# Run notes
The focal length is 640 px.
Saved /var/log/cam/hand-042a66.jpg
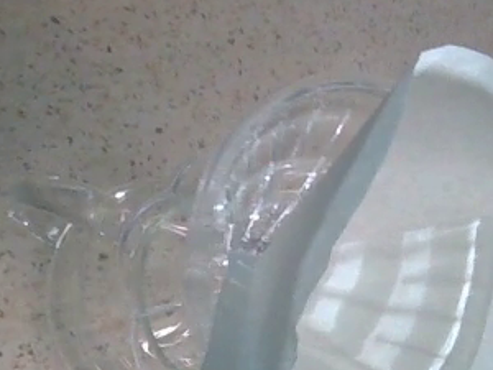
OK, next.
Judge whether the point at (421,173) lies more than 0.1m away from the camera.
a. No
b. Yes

b

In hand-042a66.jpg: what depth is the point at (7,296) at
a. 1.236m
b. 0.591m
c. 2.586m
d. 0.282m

d

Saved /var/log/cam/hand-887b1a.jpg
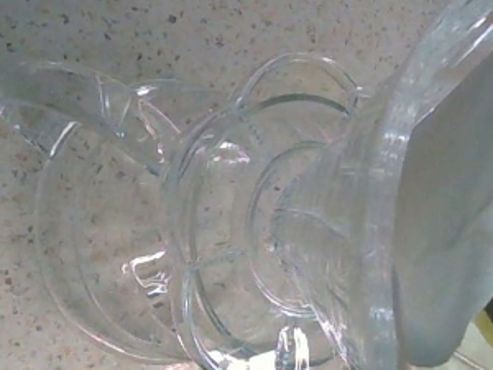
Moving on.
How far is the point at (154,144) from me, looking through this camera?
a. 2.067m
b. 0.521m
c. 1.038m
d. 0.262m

d

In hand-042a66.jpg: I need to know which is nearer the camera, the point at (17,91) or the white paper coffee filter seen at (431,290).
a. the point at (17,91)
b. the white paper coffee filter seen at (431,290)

b

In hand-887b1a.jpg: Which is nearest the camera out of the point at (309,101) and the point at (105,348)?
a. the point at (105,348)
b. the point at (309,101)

a

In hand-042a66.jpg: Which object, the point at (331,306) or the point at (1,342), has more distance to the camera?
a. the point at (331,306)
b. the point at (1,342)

b

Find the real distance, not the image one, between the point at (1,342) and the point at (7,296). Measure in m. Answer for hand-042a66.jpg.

0.020m

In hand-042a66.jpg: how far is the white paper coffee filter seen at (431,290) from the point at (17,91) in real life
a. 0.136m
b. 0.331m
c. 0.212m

c

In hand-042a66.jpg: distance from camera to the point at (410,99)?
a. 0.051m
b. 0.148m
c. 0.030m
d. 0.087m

b

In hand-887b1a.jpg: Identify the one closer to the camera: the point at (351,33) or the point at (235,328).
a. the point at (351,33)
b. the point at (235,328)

b

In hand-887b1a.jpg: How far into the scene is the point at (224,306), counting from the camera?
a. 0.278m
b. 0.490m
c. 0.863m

a

